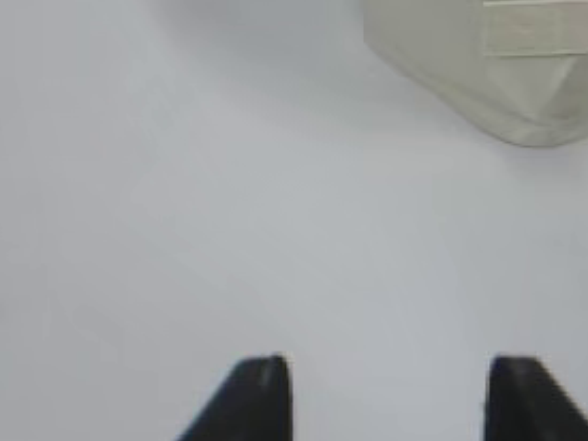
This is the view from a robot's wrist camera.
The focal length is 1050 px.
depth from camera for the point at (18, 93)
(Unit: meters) ~0.51 m
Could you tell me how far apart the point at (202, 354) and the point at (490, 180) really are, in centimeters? ~15 cm
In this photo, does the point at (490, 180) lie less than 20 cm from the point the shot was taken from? no
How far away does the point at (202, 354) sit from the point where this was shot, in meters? ~0.41 m
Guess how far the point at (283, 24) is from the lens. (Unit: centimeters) ~54 cm
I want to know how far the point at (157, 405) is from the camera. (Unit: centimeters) ~40 cm
